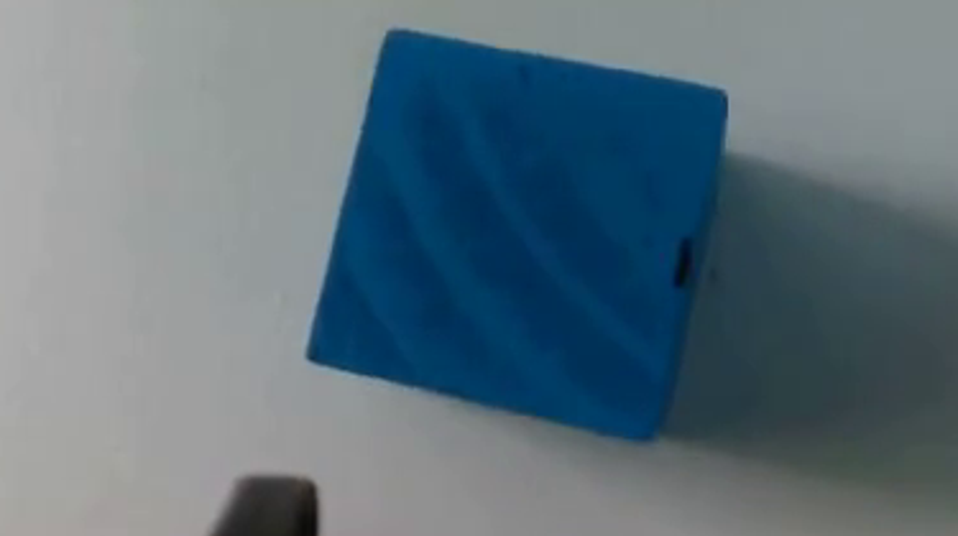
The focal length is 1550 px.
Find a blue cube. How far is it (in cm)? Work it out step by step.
Pixel: (530, 200)
Endpoints: (349, 187), (699, 270)
Size in the image = sqrt((699 - 349)^2 + (270 - 187)^2) = 360 px
Actual size ≈ 5.0 cm
Depth = focal length * actual size / size in the image = 1550 * 5.0 / 360 = 21.5 cm
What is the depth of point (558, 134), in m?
0.217
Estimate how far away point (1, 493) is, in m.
0.274
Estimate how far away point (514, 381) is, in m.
0.210
